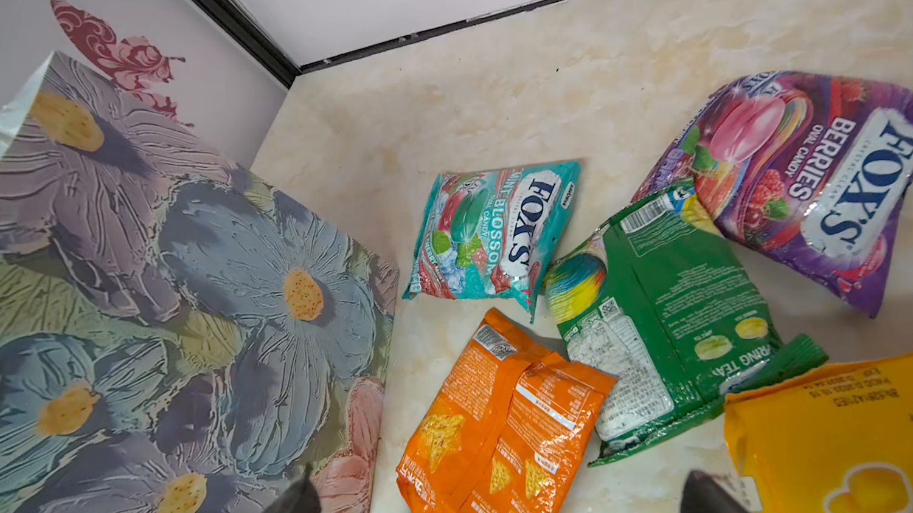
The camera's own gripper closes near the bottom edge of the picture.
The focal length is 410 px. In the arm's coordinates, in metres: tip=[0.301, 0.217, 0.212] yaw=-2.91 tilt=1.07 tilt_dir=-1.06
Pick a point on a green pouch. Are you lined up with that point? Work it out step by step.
Green pouch: at (659, 322)
Where the gripper would land if it went straight down: (643, 511)
Offset right in the image ≈ 0.035 m
Offset up in the image ≈ 0.092 m
Image right, in the arm's axes = (cos(yaw), sin(yaw)) = (cos(-2.91), sin(-2.91)) = (-0.973, -0.230)
Image up, in the arm's axes = (-sin(yaw), cos(yaw)) = (0.230, -0.973)
Move = offset right × image right + offset up × image up = 0.035 × (-0.973, -0.230) + 0.092 × (0.230, -0.973) = (-0.013, -0.098) m
Goal = tip + move = (0.301, 0.217) + (-0.013, -0.098) = (0.288, 0.119) m
Length of the move = √((-0.013)² + (-0.098)²) = 0.099 m
Lined up (within 0.02 m)? 0.099 ≥ 0.02, so no
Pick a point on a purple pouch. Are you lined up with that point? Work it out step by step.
Purple pouch: at (817, 182)
Where the gripper would land if it went straight down: (643, 511)
Offset right in the image ≈ 0.139 m
Offset up in the image ≈ 0.158 m
Image right, in the arm's axes = (cos(yaw), sin(yaw)) = (cos(-2.91), sin(-2.91)) = (-0.973, -0.230)
Image up, in the arm's axes = (-sin(yaw), cos(yaw)) = (0.230, -0.973)
Move = offset right × image right + offset up × image up = 0.139 × (-0.973, -0.230) + 0.158 × (0.230, -0.973) = (-0.099, -0.186) m
Goal = tip + move = (0.301, 0.217) + (-0.099, -0.186) = (0.202, 0.031) m
Length of the move = √((-0.099)² + (-0.186)²) = 0.211 m
Lined up (within 0.02 m)? 0.211 ≥ 0.02, so no
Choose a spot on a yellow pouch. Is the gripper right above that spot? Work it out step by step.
Yellow pouch: at (911, 434)
Where the gripper would land if it went straight down: (643, 511)
Offset right in the image ≈ 0.121 m
Offset up in the image ≈ 0.023 m
Image right, in the arm's axes = (cos(yaw), sin(yaw)) = (cos(-2.91), sin(-2.91)) = (-0.973, -0.230)
Image up, in the arm's axes = (-sin(yaw), cos(yaw)) = (0.230, -0.973)
Move = offset right × image right + offset up × image up = 0.121 × (-0.973, -0.230) + 0.023 × (0.230, -0.973) = (-0.112, -0.050) m
Goal = tip + move = (0.301, 0.217) + (-0.112, -0.050) = (0.189, 0.167) m
Length of the move = √((-0.112)² + (-0.050)²) = 0.123 m
Lined up (within 0.02 m)? 0.123 ≥ 0.02, so no
